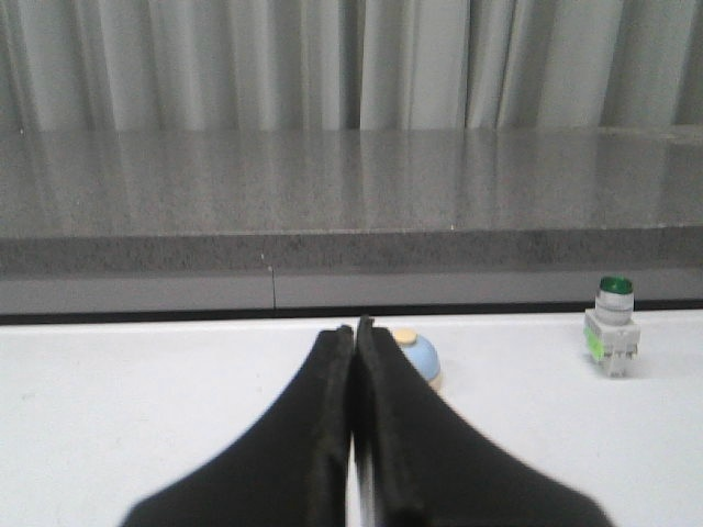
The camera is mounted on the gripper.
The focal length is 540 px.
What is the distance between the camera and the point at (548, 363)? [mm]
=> 471
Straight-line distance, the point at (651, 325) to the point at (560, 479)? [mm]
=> 249
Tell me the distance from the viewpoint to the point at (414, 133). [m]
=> 1.057
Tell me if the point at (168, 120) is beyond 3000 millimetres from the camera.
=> Nope.
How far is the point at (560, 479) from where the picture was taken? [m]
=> 0.349
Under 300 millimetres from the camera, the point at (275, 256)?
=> Nope.
